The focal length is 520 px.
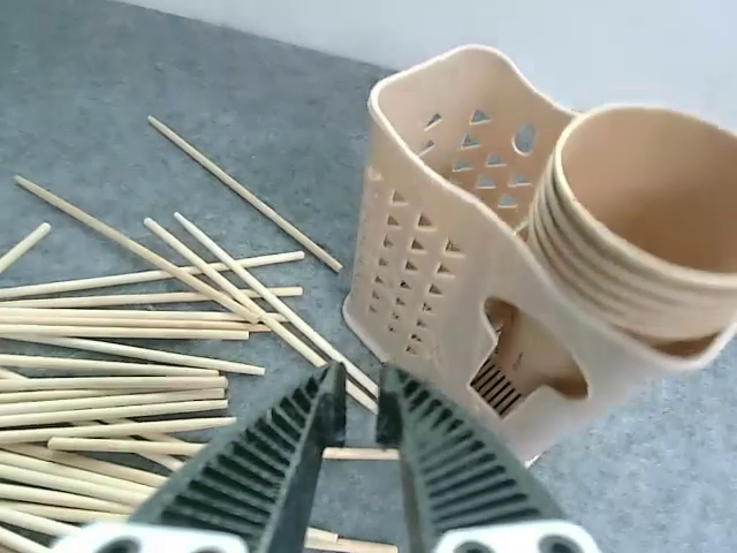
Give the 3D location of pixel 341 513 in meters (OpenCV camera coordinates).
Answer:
(-0.011, 0.118, 0.257)

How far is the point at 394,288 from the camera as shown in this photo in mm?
253

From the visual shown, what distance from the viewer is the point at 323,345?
0.987 feet

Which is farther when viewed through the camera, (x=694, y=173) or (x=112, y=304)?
(x=112, y=304)

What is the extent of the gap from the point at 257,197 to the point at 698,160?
26.1 centimetres

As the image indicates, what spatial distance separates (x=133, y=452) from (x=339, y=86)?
12.16 inches

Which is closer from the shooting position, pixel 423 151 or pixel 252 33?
pixel 423 151

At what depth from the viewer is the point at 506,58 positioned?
0.767ft

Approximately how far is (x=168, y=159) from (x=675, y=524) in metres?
0.38

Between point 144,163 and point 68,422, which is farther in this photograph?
point 144,163

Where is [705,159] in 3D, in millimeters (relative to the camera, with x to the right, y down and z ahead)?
(110, -36, 169)

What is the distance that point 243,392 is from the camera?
0.28 metres

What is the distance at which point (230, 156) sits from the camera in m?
0.38

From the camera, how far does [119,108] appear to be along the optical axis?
388 mm

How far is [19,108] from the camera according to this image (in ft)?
1.24

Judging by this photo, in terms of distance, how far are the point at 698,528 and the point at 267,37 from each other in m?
0.49

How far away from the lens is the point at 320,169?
1.239 feet

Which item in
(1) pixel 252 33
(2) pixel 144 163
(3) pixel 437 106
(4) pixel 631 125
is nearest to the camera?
(4) pixel 631 125

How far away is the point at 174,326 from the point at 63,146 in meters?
0.17

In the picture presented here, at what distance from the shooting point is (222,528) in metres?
0.08

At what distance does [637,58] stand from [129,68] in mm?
421

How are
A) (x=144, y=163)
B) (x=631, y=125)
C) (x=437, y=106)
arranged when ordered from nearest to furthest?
(x=631, y=125)
(x=437, y=106)
(x=144, y=163)

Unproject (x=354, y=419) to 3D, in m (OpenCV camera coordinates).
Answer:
(-0.005, 0.080, 0.281)
